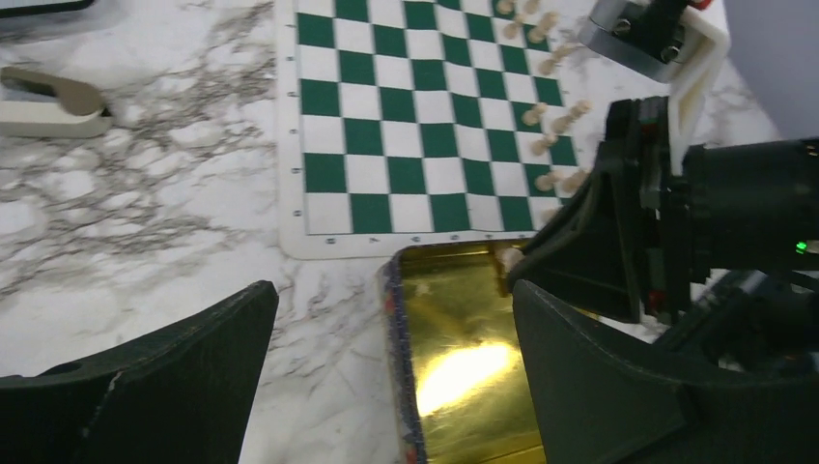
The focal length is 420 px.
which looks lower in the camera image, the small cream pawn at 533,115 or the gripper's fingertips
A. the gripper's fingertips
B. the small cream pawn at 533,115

A

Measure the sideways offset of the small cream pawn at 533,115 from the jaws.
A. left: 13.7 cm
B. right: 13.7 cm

B

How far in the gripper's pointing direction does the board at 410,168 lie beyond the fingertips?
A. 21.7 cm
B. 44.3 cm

A

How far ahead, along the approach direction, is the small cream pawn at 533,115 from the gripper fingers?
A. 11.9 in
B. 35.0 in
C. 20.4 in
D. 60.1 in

A

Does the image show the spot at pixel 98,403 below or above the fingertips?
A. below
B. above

A

